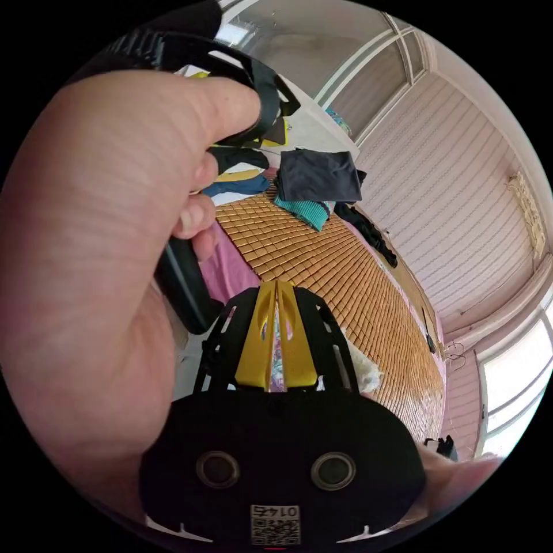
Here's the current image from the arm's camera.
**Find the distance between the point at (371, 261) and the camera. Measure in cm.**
83.0 cm.

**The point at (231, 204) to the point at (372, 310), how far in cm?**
63.1 cm.

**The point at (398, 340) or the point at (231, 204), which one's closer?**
The point at (231, 204).

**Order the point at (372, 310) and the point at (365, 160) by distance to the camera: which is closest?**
The point at (372, 310).

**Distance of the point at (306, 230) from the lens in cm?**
60.8 cm.

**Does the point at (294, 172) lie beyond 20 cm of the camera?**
Yes.

